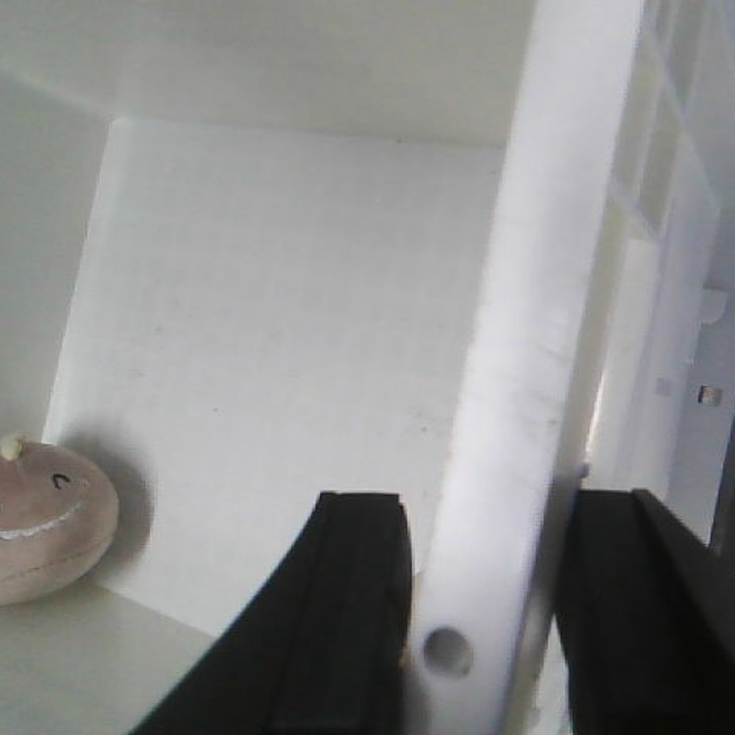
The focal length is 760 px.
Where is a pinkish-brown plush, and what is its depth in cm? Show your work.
Pixel: (46, 521)
Endpoints: (56, 446), (56, 591)
Apparent span = 591 - 446 = 145 px
Real span ≈ 7.1 cm
Distance = focal length · real span / apparent span = 760 · 7.1 / 145 = 37.2 cm
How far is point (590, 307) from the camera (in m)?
0.105
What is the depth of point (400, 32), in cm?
26.9
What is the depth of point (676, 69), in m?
0.151
